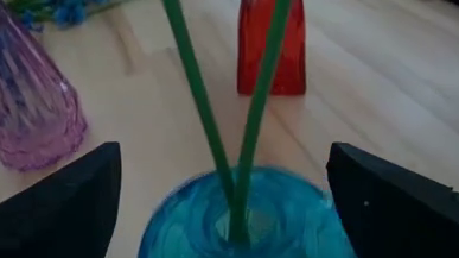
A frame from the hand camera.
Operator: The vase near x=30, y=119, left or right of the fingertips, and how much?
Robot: Something like 4.5in to the left.
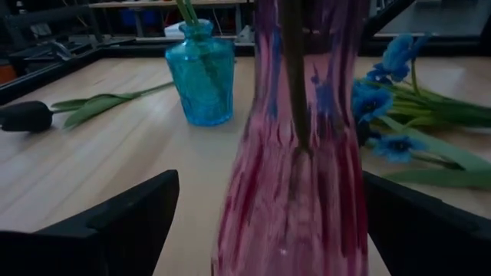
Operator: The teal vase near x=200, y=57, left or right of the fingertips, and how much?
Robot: Something like 2.1in to the left.
